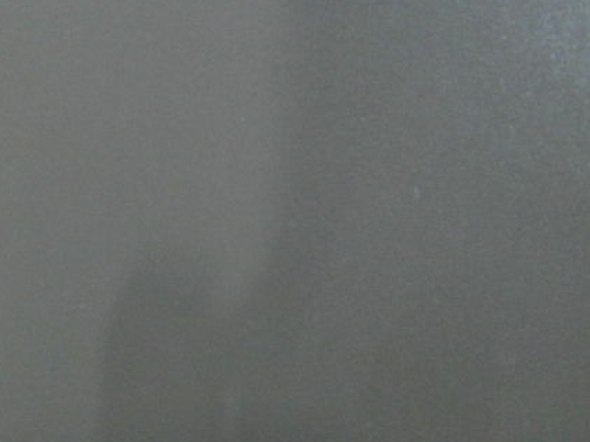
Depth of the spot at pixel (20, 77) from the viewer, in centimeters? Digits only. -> 18.2
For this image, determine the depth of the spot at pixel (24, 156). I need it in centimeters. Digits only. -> 18.1
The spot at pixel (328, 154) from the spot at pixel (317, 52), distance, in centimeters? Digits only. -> 2.8
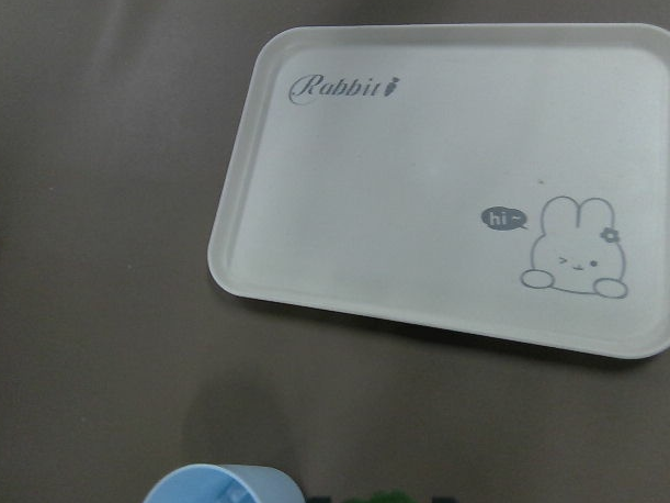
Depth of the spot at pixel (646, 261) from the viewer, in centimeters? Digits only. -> 30.1
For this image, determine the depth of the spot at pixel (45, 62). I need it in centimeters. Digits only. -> 49.4
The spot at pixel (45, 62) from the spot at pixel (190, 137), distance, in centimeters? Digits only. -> 20.0
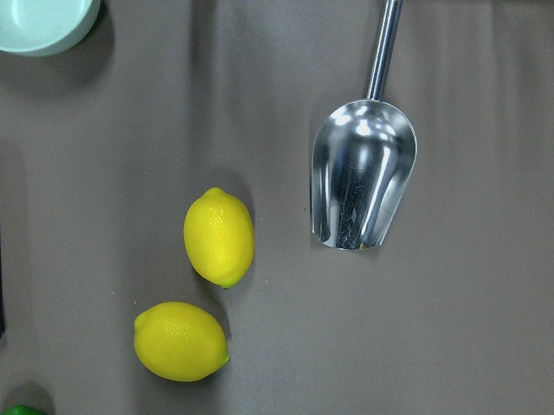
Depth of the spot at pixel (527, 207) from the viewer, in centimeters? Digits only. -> 41.8
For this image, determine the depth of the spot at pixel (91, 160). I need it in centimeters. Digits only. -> 40.7
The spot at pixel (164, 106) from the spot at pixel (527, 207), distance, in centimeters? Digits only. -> 39.1
